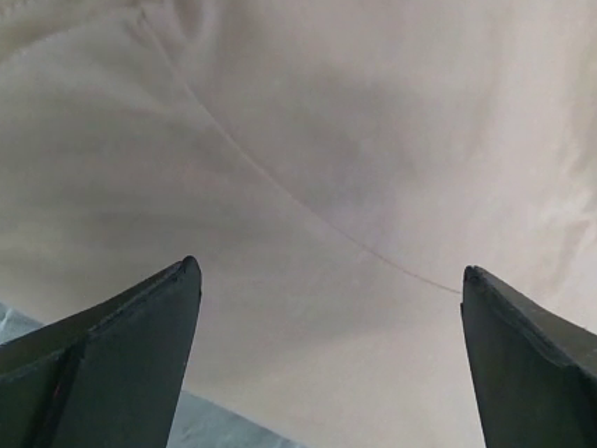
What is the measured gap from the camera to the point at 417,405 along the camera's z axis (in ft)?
0.846

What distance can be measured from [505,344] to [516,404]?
12mm

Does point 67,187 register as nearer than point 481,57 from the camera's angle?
Yes

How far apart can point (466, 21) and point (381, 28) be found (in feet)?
0.113

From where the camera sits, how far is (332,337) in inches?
8.61

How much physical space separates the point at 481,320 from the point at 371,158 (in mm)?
84

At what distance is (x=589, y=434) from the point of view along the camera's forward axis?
0.067m

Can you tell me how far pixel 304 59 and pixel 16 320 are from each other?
0.115 m

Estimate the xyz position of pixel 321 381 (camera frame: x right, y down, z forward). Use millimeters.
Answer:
(10, 65, 226)

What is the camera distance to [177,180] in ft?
0.553

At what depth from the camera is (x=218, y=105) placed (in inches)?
6.46

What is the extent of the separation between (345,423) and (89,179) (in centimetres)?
15.3

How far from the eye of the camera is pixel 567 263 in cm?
26.0

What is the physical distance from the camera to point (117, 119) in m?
0.155

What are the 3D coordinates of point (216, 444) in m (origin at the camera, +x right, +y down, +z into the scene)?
(-0.031, 0.086, 0.218)

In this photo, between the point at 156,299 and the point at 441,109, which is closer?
the point at 156,299

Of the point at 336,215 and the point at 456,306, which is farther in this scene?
the point at 456,306

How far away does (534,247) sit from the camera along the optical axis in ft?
0.808

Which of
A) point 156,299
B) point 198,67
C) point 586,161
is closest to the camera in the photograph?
point 156,299

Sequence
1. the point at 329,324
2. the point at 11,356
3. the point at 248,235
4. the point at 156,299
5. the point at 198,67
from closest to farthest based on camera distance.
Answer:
the point at 11,356, the point at 156,299, the point at 198,67, the point at 248,235, the point at 329,324

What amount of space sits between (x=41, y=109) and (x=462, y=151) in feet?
0.469

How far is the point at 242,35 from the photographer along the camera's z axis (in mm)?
158

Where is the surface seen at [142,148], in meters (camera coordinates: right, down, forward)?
(-0.044, -0.022, 0.161)
